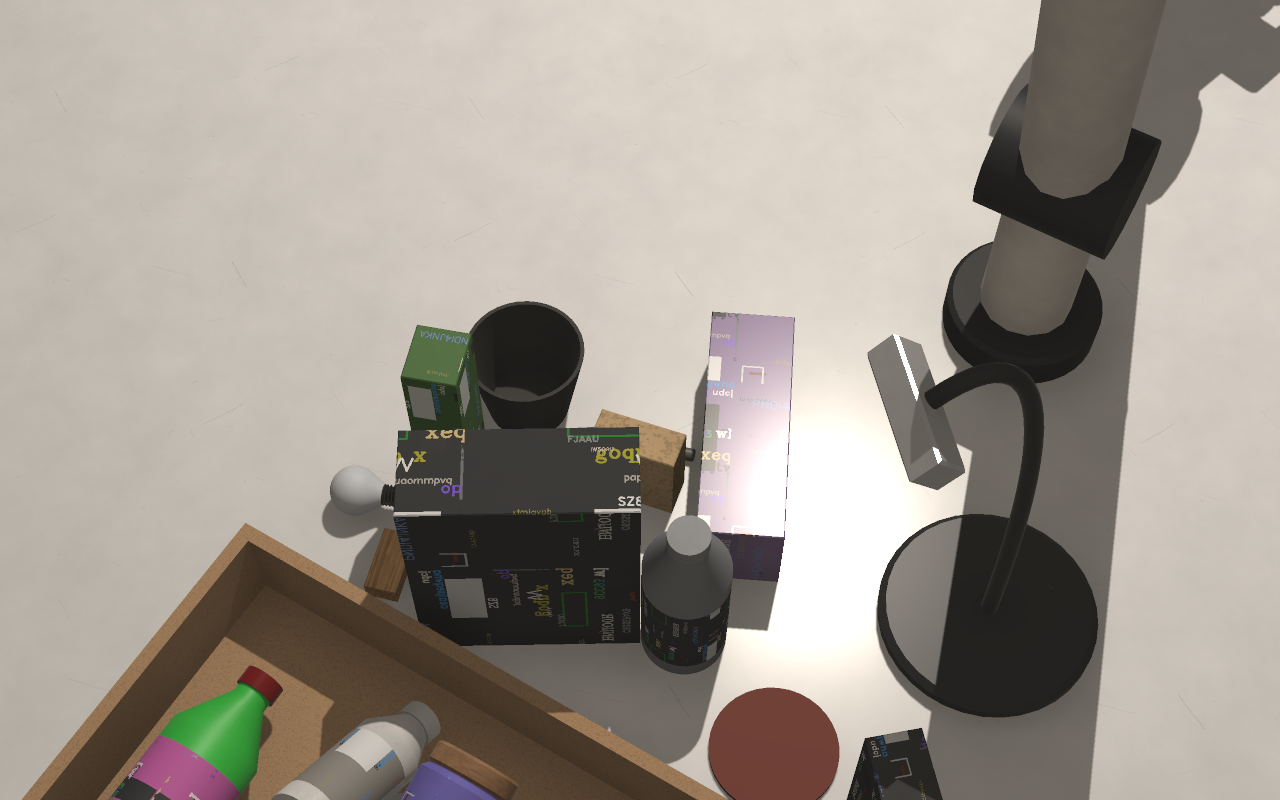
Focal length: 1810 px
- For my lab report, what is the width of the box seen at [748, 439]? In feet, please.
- Roughly 0.2 ft.
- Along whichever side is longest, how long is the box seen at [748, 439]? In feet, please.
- Roughly 0.7 ft.
